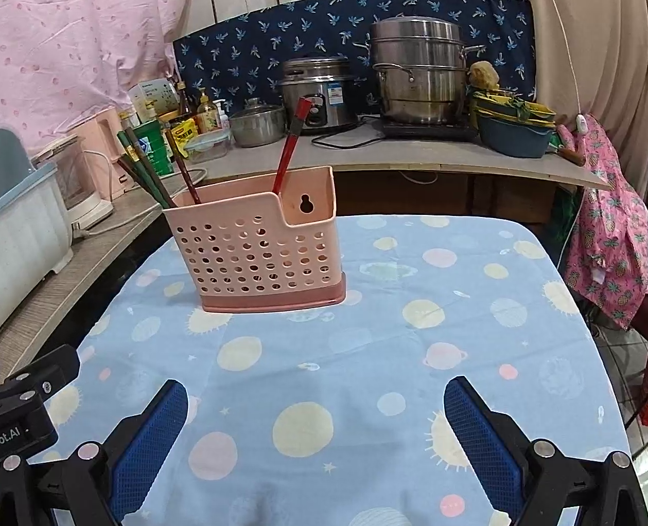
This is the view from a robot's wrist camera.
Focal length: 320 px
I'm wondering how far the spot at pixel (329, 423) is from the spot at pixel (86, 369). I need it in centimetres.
about 33.2 centimetres
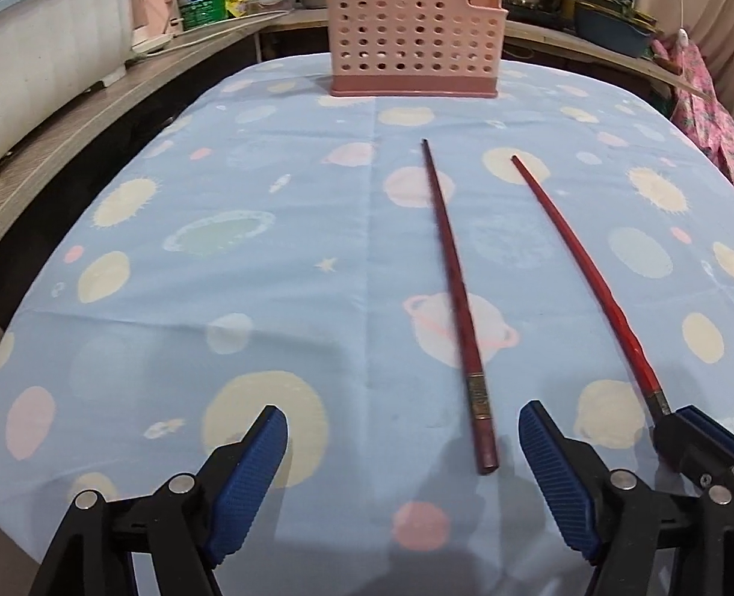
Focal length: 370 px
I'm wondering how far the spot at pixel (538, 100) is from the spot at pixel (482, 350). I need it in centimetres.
about 35.0 centimetres
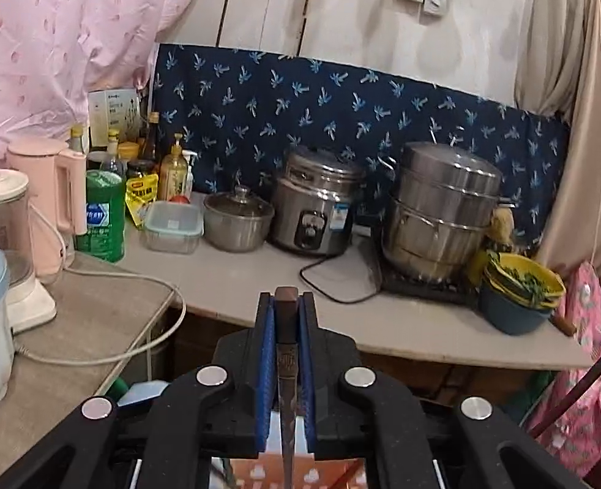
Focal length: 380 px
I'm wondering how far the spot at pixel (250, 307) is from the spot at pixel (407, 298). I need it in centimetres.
about 41.0 centimetres
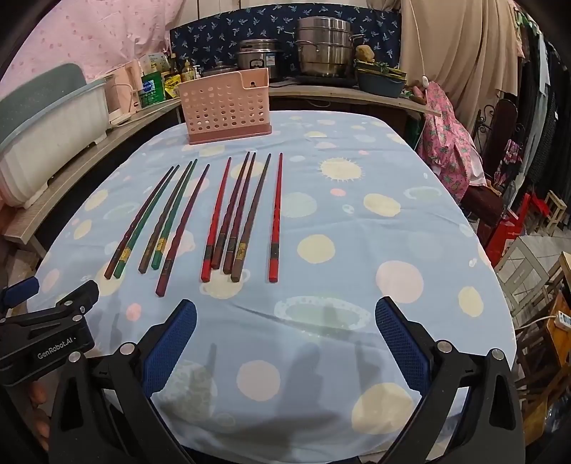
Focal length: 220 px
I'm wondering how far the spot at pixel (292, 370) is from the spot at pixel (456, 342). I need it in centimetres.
about 13.7 centimetres
